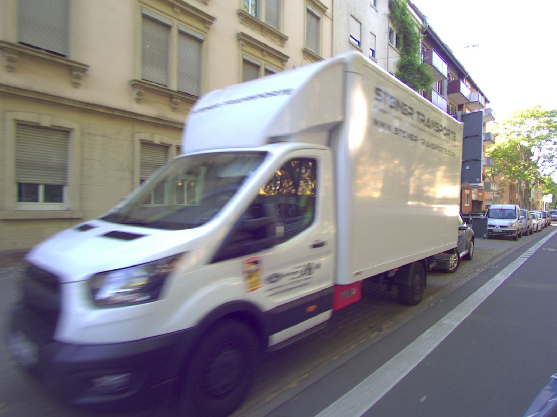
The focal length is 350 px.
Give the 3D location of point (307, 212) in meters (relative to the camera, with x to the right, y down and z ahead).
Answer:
(0.30, 0.04, 3.58)

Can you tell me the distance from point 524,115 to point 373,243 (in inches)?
2589

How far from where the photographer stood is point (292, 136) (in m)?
3.31

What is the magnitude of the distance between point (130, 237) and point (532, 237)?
2068 cm

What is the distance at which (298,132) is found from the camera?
3.32 metres

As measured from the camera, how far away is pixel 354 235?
3.68m

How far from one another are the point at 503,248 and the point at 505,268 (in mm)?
4607

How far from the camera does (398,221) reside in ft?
14.8

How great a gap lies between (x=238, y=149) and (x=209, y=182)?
1.59 feet

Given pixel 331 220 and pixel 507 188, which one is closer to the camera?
pixel 331 220

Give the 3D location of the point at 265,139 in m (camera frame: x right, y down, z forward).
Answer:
(-0.12, -0.62, 3.23)

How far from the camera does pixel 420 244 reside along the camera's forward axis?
17.0ft

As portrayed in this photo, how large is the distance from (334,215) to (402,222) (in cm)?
147

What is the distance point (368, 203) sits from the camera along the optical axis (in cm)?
390

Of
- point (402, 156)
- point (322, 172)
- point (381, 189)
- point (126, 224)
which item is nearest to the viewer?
point (126, 224)

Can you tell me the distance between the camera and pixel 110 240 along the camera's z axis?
8.01 ft

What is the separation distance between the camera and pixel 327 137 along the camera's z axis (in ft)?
12.3

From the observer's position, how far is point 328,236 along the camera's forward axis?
3.44m

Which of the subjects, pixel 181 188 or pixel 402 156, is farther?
pixel 402 156

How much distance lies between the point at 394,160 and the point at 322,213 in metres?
1.54

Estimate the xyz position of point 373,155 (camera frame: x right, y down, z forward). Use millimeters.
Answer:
(1092, -580, 3926)

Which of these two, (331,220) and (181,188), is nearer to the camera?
(181,188)

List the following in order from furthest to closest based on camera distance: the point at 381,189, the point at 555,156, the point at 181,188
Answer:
the point at 555,156 → the point at 381,189 → the point at 181,188
